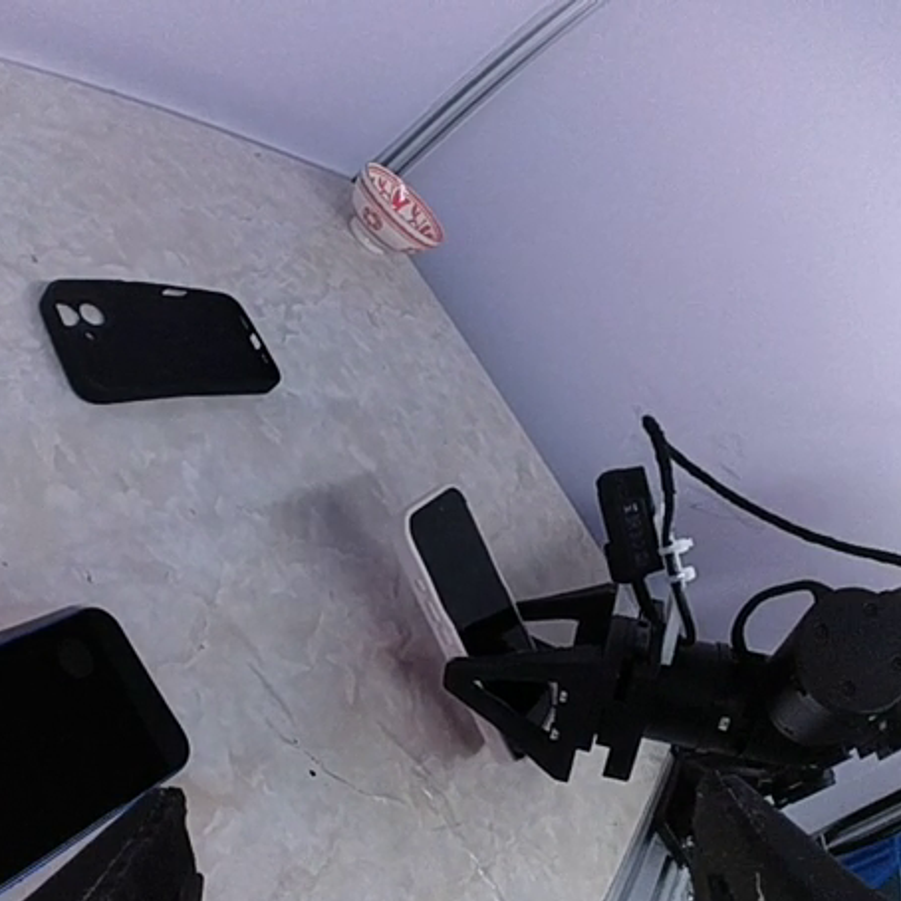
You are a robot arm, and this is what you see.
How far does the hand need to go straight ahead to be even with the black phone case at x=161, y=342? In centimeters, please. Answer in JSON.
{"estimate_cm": 29.4}
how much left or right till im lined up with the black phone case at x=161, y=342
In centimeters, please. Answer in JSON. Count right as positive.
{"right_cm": -14.9}
